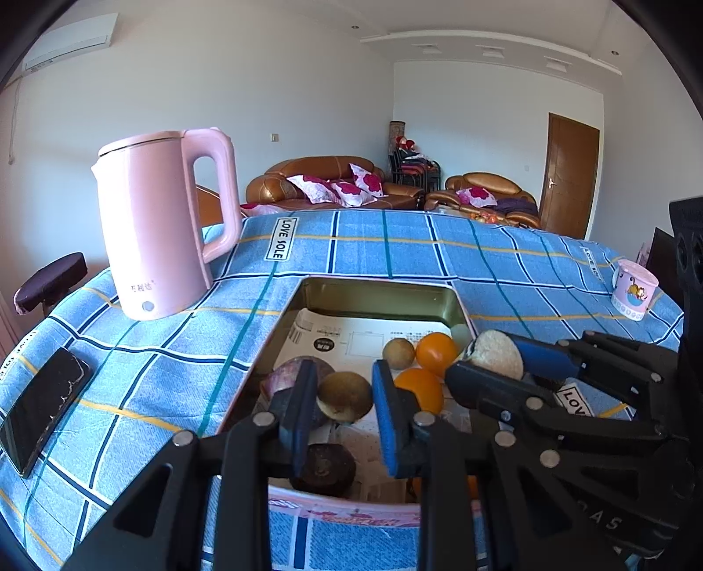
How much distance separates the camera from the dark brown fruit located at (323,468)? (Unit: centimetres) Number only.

12.0

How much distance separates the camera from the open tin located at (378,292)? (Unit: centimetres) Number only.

26.2

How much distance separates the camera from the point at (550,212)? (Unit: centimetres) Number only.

303.2

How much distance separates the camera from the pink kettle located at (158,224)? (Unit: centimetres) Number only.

23.8

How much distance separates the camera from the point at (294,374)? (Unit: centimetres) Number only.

14.9

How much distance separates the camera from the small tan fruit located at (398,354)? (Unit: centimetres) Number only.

20.5

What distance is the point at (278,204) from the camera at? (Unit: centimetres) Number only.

215.0

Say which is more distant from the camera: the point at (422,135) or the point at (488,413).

point at (422,135)

